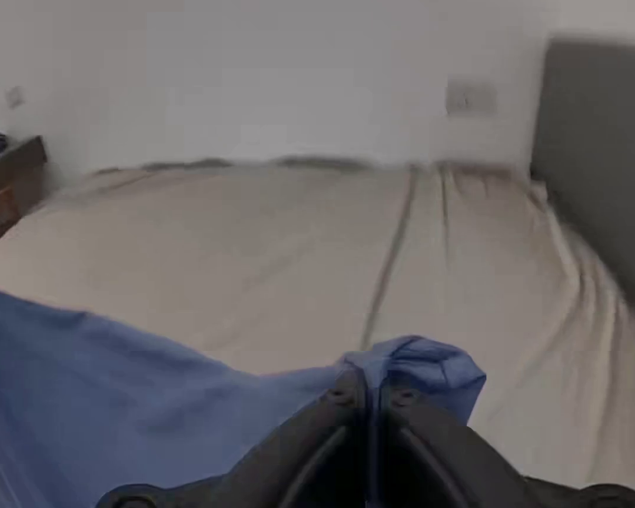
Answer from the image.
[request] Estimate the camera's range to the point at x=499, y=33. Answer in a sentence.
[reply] The distance from the camera to the point at x=499, y=33 is 810 mm.
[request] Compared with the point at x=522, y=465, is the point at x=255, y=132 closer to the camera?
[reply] Nope
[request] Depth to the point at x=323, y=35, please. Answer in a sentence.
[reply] In this image, the depth of the point at x=323, y=35 is roughly 932 mm.
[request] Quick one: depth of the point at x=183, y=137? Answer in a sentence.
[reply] The point at x=183, y=137 sits 1214 mm from the camera.
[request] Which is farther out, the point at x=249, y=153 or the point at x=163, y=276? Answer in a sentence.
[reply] Of the point at x=249, y=153 and the point at x=163, y=276, the more distant from the viewpoint is the point at x=249, y=153.
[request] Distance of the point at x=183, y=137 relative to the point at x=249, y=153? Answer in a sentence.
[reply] A straight line from the point at x=249, y=153 to the point at x=183, y=137 would be 286 mm long.
